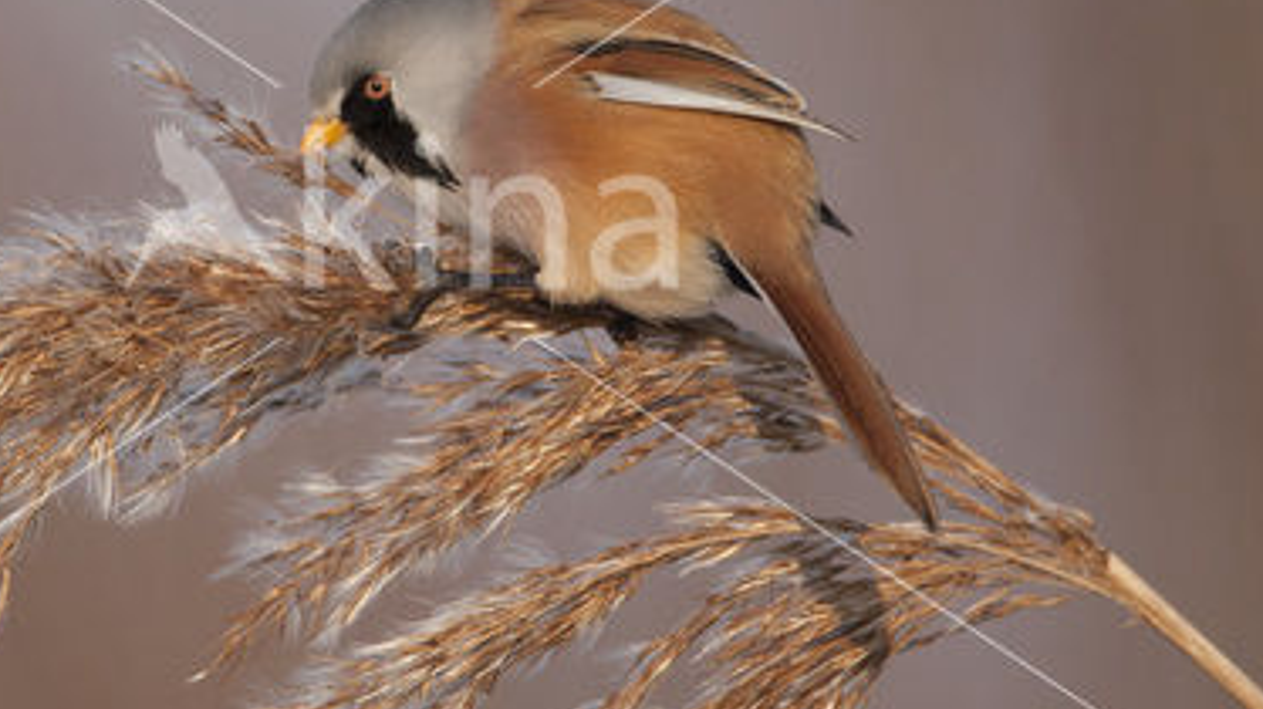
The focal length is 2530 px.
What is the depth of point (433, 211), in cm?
40.1
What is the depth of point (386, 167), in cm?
40.0
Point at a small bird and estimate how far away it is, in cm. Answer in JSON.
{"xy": [609, 163], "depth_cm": 40.2}
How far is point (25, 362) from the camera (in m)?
0.34
